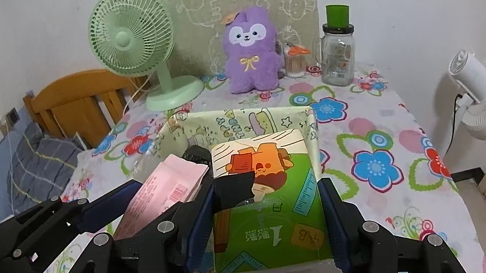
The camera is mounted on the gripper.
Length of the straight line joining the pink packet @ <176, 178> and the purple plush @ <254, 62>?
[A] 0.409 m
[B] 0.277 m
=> A
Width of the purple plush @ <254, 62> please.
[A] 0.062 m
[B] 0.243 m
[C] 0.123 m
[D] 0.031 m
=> C
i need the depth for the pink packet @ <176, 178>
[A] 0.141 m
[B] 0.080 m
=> A
